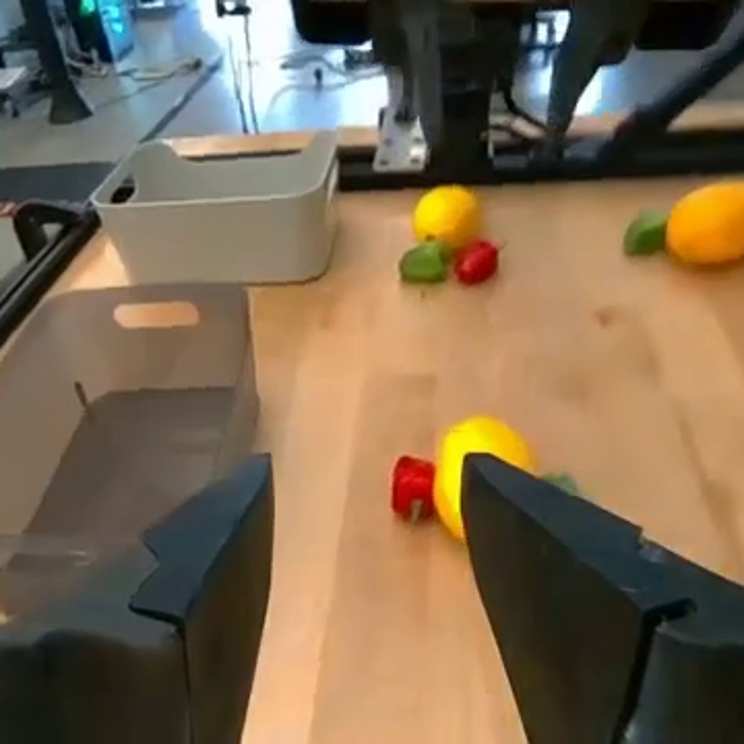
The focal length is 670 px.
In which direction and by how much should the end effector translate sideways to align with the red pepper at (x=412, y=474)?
right by 0.043 meters
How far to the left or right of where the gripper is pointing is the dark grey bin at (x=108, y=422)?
left by 0.148 meters
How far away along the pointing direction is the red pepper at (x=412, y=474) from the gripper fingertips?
about 0.219 meters
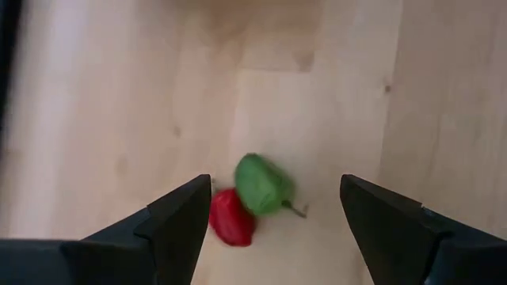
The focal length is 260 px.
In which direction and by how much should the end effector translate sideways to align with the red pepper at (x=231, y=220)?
left by 0.024 meters
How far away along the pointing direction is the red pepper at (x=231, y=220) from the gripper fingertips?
about 0.026 meters
